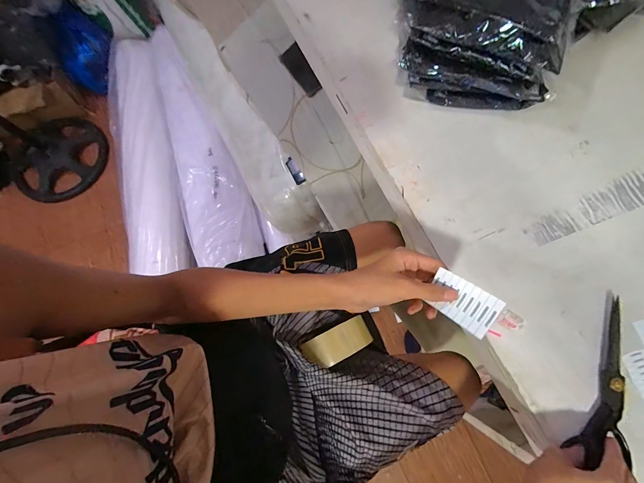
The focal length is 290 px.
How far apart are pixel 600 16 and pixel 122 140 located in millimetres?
1890

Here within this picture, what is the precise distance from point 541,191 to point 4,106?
6.451ft

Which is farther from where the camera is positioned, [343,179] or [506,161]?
[343,179]

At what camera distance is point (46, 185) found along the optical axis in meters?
1.420

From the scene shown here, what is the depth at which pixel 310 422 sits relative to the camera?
1.422 ft

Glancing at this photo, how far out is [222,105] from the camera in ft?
3.677

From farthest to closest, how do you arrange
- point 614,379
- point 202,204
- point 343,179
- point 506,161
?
1. point 202,204
2. point 343,179
3. point 506,161
4. point 614,379

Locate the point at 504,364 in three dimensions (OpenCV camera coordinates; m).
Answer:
(0.252, 0.169, 0.398)

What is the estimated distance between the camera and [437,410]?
44.5 centimetres

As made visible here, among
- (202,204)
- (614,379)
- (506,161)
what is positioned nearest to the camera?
(614,379)

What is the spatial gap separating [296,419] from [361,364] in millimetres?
141

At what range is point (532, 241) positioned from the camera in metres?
0.442

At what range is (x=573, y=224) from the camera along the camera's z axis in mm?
449

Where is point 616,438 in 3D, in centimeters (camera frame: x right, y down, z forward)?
(36.4, 24.2, 35.6)

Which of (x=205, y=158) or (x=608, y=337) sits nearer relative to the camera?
(x=608, y=337)

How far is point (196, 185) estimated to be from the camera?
47.72 inches

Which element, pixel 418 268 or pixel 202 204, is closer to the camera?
pixel 418 268

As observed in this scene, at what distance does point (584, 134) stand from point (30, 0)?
2.116 metres

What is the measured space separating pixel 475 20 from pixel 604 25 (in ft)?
0.982

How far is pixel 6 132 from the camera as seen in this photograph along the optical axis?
4.451 ft

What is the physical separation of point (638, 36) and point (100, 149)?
6.575 feet

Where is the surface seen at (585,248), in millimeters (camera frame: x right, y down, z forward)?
(398, 10, 436)

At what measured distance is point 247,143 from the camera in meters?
1.084
